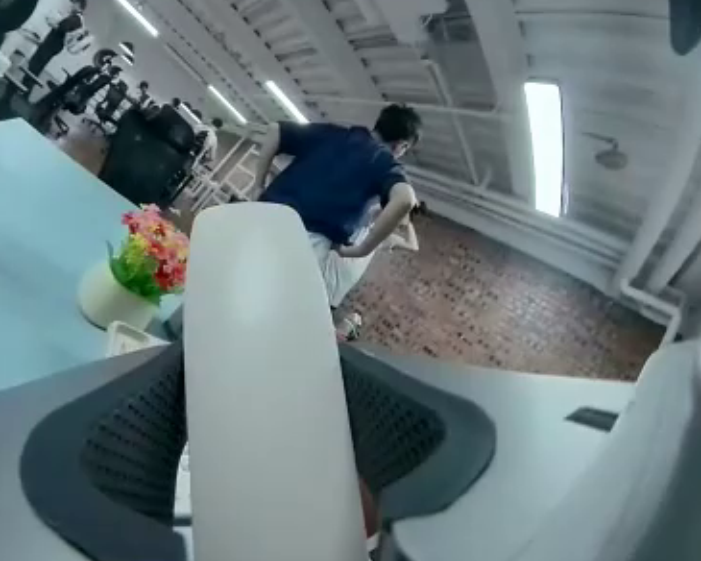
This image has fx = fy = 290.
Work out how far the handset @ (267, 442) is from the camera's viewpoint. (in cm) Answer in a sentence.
The camera is separated from the handset @ (267, 442) by 9.0 cm.
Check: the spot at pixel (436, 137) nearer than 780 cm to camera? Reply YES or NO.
YES
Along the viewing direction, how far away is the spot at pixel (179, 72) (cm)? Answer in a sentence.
The range from the camera to the spot at pixel (179, 72) is 332.3 cm.
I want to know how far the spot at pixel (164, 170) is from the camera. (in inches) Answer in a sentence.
From the lens, the spot at pixel (164, 170) is about 49.2 in away.
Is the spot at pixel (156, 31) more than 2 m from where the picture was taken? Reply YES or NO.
YES
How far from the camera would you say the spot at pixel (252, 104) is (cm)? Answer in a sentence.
Along the camera's viewing axis, the spot at pixel (252, 104) is 400.8 cm out.
